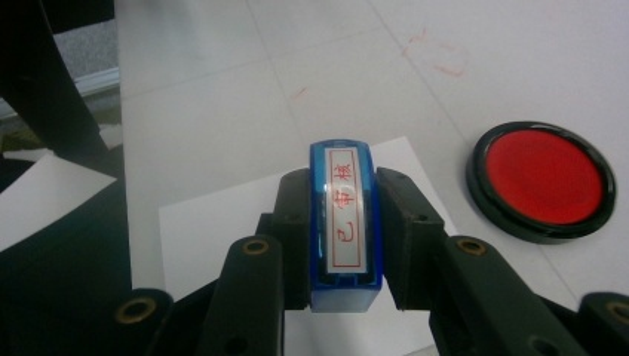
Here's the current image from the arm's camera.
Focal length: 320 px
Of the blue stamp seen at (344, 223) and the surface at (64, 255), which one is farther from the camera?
The surface at (64, 255).
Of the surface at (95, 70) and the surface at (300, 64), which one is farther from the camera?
The surface at (95, 70).
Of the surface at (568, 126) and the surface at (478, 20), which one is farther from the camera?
The surface at (478, 20).
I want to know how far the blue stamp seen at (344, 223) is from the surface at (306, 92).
0.149m.
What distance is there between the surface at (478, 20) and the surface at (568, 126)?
0.105m.
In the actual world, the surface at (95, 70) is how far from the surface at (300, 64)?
1.276m.
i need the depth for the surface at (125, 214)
0.204m.
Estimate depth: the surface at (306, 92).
0.217m.
